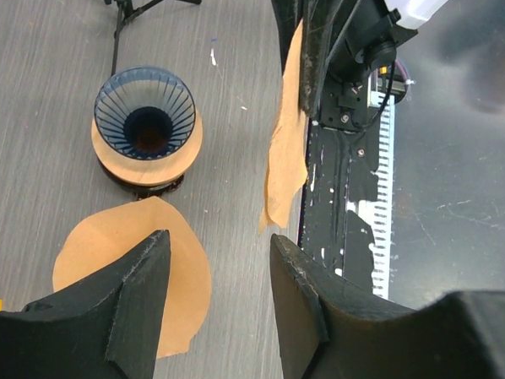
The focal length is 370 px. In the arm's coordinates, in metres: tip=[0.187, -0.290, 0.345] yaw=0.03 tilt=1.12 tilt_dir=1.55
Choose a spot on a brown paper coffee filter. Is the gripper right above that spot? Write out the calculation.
Brown paper coffee filter: at (109, 233)
Spot straight below the gripper: (203, 258)
Error right in the image ≈ -0.069 m
Error up in the image ≈ 0.019 m
Image right, in the arm's axes = (cos(yaw), sin(yaw)) = (cos(0.03), sin(0.03)) = (1.000, 0.030)
Image up, in the arm's axes = (-sin(yaw), cos(yaw)) = (-0.030, 1.000)
Move = error right × image right + error up × image up = -0.069 × (1.000, 0.030) + 0.019 × (-0.030, 1.000) = (-0.070, 0.017) m
New position = tip + move = (0.187, -0.290) + (-0.070, 0.017) = (0.117, -0.273) m
Distance to move = √((-0.070)² + 0.017²) = 0.072 m
Lined up (within 0.02 m)? 0.072 ≥ 0.02, so no
